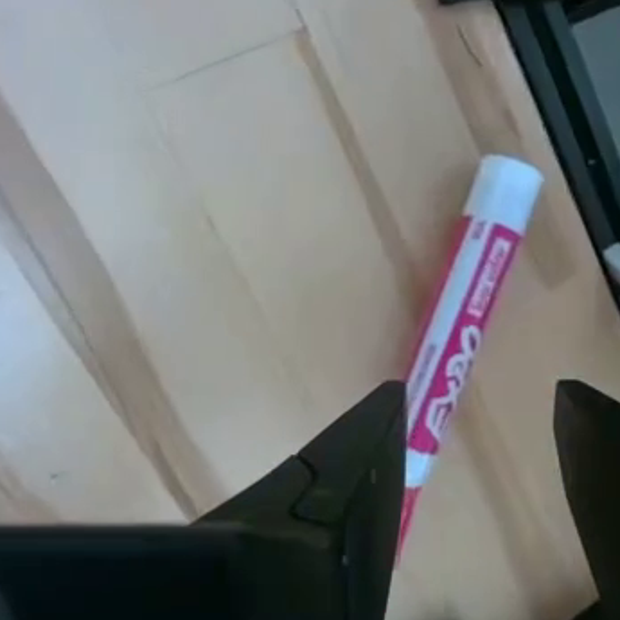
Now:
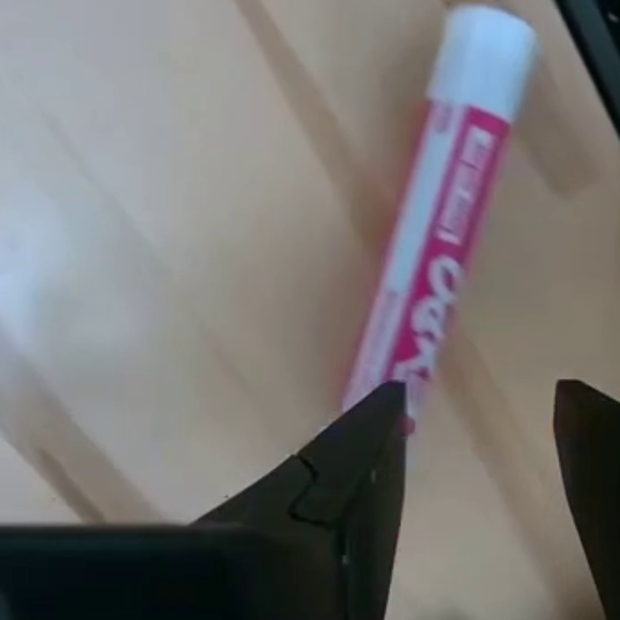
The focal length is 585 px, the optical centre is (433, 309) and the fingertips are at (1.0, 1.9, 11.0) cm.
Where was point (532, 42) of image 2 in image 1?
[540, 184]
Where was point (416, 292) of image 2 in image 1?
[449, 348]
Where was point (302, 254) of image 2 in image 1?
[364, 314]
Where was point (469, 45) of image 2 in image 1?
[497, 182]
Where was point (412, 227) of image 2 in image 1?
[449, 303]
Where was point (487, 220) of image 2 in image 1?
[500, 301]
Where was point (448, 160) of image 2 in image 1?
[479, 259]
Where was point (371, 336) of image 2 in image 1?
[414, 378]
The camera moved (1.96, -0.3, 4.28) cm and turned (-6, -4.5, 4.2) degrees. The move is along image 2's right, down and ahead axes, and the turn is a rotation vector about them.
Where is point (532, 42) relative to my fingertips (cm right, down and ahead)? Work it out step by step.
Same point in image 1: (540, 184)
Lens distortion: small
With the camera's turn undone = (540, 184) rotated by (6, 4.5, -4.2) degrees = (580, 106)
Shift in y = 106 - 42 = 64 px
Pixels from centre = 106 - 309 = -203 px
Depth = (focal length * move down - pixels from centre * move ahead) / shift = (585 * (-0.3) - (-203) * 4.28) / 64 = (-175.5 - (-868.84)) / 64 = 693.34 / 64 = 10.8 cm
Right of the camera = (x - centre x) * depth / focal length = (532 - 433) * 10.8 / 585 = 1.8 cm
Down from the camera = (y - centre y) * depth / focal length = (42 - 309) * 10.8 / 585 = -4.9 cm
From the fingertips = (right, down, depth) - fingertips = (1.8, -4.9, 10.8) - (1.0, 1.9, 11.0) = (0.8, -6.8, -0.2) cm
Between the fingers? no
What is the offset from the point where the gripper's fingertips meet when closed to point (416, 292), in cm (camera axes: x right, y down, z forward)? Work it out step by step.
Same point in image 1: (449, 348)
Lens distortion: small
With the camera's turn undone = (449, 348) rotated by (6, 4.5, -4.2) degrees = (496, 284)
Shift in x = 496 - 416 = 80 px
Pixels from centre = 496 - 433 = 63 px
Depth = (focal length * move right - pixels from centre * move ahead) / shift = (585 * 1.96 - 63 * 4.28) / 80 = (1146.6 - 269.64) / 80 = 876.96 / 80 = 11.0 cm
Right of the camera = (x - centre x) * depth / focal length = (416 - 433) * 11.0 / 585 = -0.3 cm
Down from the camera = (y - centre y) * depth / focal length = (292 - 309) * 11.0 / 585 = -0.3 cm
From the fingertips = (right, down, depth) - fingertips = (-0.3, -0.3, 11.0) - (1.0, 1.9, 11.0) = (-1.3, -2.2, 0.0) cm
Between the fingers? no
